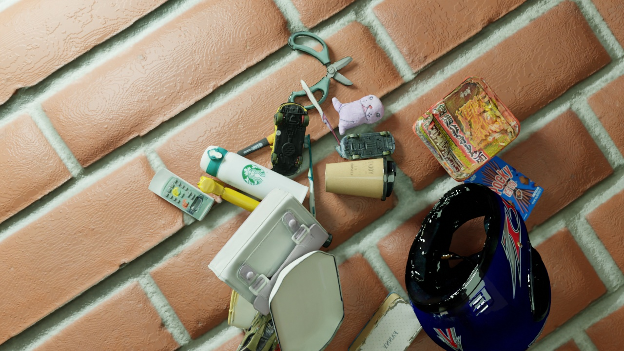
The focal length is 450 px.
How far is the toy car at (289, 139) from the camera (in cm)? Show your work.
Edges: (293, 102), (286, 176)
Physical size parallel to the image plane ≈ 15.5 cm
Size in pixels = √((293 − 286)² + (176 − 102)²) = 74 px
Depth = focal length × physical size ÷ size in pixels = 450 × 15.5 ÷ 74 = 94.3 cm
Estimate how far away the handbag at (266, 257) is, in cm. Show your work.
Edges: (306, 208), (234, 290)
Physical size parallel to the image plane ≈ 20.5 cm
Size in pixels = √((306 − 234)² + (290 − 208)²) = 109 px
Depth = focal length × physical size ÷ size in pixels = 450 × 20.5 ÷ 109 = 84.6 cm
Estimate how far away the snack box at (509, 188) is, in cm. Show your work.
Edges: (480, 168), (535, 204)
Physical size parallel to the image plane ≈ 14.4 cm
Size in pixels = √((535 − 480)² + (204 − 168)²) = 66 px
Depth = focal length × physical size ÷ size in pixels = 450 × 14.4 ÷ 66 = 98.2 cm
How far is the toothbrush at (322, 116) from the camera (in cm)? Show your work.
Edges: (300, 79), (340, 145)
Physical size parallel to the image plane ≈ 16.3 cm
Size in pixels = √((340 − 300)² + (145 − 79)²) = 77 px
Depth = focal length × physical size ÷ size in pixels = 450 × 16.3 ÷ 77 = 95.3 cm
